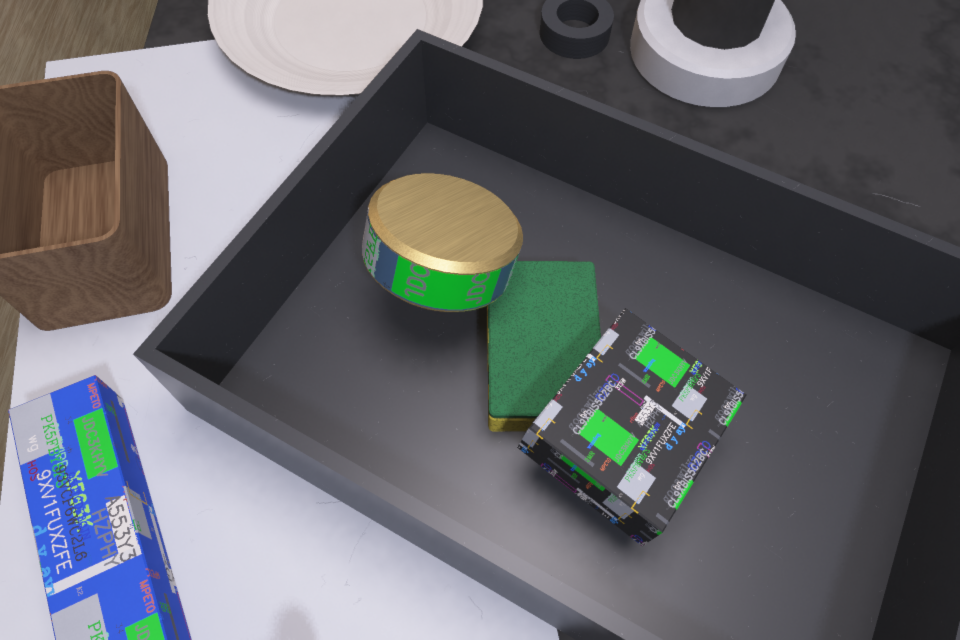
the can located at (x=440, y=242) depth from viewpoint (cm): 36.7
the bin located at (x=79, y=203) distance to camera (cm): 47.5
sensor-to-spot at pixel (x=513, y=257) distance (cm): 37.9
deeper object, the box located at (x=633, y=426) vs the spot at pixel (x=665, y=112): spot at pixel (x=665, y=112)
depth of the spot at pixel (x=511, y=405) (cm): 38.1
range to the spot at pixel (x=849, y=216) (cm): 39.0
